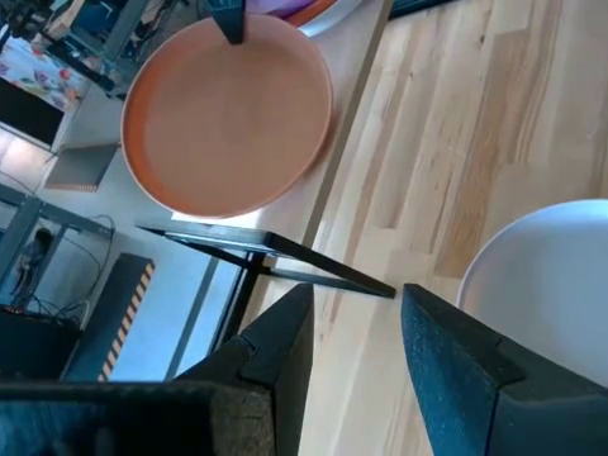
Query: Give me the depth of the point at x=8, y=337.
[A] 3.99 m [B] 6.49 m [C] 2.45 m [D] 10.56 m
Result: C
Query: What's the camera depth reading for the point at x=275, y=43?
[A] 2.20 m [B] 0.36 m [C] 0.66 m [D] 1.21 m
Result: B
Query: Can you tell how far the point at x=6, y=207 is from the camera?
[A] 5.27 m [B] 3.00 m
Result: B
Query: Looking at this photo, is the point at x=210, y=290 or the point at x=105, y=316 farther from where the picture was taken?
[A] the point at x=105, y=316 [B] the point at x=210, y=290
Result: A
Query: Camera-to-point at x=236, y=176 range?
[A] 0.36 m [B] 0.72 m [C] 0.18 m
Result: A
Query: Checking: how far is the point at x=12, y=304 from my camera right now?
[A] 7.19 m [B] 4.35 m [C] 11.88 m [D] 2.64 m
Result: D
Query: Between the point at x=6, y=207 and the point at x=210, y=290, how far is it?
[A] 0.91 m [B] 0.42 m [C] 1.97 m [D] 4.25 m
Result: C
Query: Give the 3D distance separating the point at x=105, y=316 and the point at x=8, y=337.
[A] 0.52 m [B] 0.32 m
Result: A
